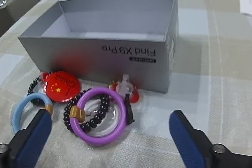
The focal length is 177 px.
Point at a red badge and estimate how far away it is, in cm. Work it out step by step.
Pixel: (62, 87)
Opposite edges: (44, 86), (81, 86)
Apparent span = 81 - 44 = 37 px
Actual span: about 4.3 cm
Depth = focal length * actual span / apparent span = 177 * 4.3 / 37 = 20.6 cm
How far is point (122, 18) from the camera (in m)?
0.239
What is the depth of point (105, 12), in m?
0.245
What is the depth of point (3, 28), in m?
0.524
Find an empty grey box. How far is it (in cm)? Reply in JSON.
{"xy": [77, 51], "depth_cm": 17.4}
